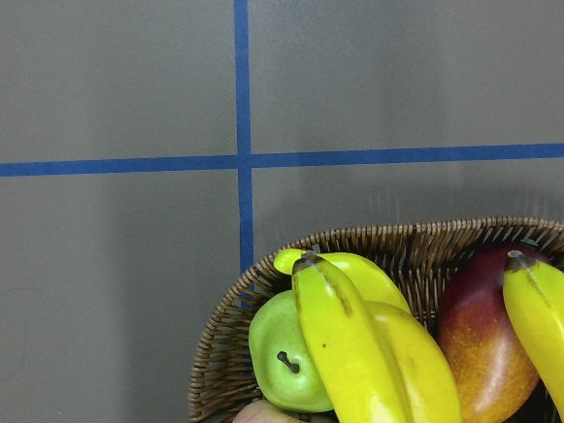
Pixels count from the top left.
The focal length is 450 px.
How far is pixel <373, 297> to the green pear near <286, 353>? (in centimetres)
6.7 cm
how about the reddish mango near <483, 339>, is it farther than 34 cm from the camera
no
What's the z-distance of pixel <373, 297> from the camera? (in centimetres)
26.8 cm
